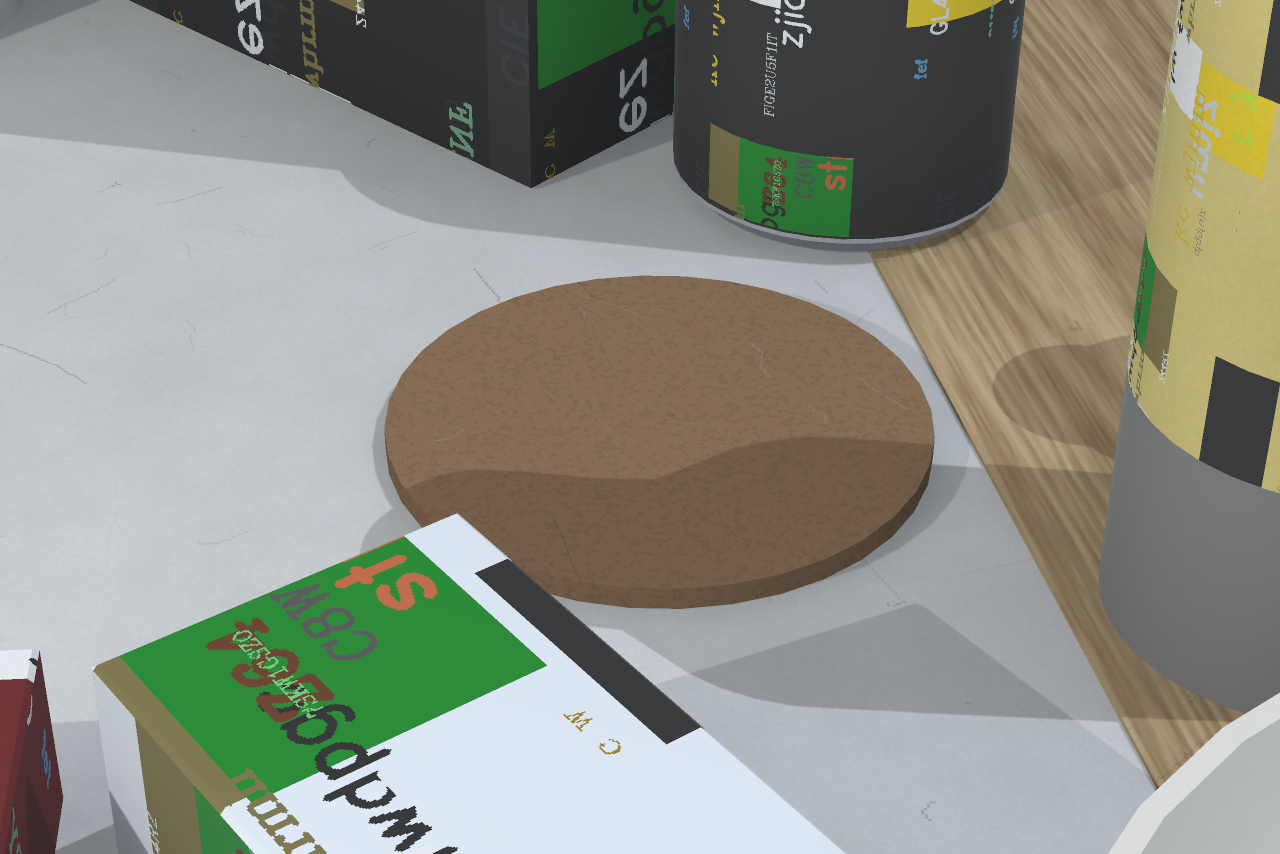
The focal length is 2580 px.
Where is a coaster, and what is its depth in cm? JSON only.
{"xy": [663, 439], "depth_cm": 43.2}
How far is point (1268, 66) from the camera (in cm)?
32.9
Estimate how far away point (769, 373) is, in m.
0.45
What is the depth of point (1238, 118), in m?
0.34
